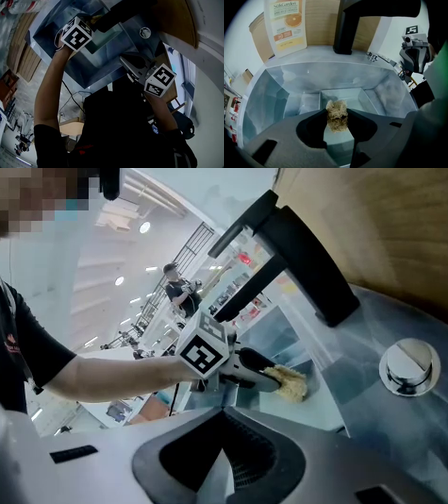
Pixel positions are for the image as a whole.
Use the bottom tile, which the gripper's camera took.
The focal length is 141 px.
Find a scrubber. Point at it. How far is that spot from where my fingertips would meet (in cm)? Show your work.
Where the fingertips would meet: pixel (217, 405), depth: about 10.7 cm
Scrubber: pixel (292, 381), depth: about 24.5 cm
Ahead = object depth - fingertip depth = 24.5 - 10.7 = 13.8 cm
Right of the fingertips: about 13.0 cm
Down from the fingertips: about 2.8 cm
Distance = sqrt(ahead^2 + right^2 + down^2) = sqrt(13.8^2 + 13.0^2 + 2.8^2) = 19.2 cm
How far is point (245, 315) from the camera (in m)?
1.007
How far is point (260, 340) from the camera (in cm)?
43.0
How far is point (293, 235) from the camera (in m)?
0.121
